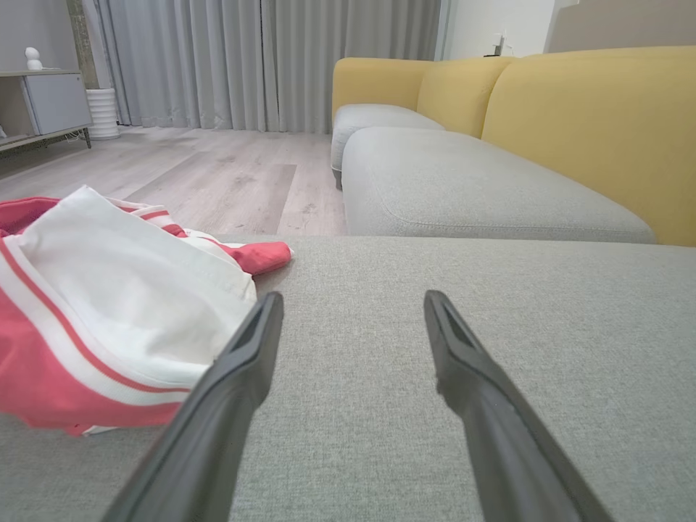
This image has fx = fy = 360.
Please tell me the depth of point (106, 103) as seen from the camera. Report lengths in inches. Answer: 107.5 inches
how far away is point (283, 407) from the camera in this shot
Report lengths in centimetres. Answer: 20.9 centimetres
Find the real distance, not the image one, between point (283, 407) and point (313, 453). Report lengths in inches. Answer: 1.4 inches
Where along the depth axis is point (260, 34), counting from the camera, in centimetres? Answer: 324.0 centimetres
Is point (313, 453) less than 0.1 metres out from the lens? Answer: no
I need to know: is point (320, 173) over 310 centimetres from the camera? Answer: no
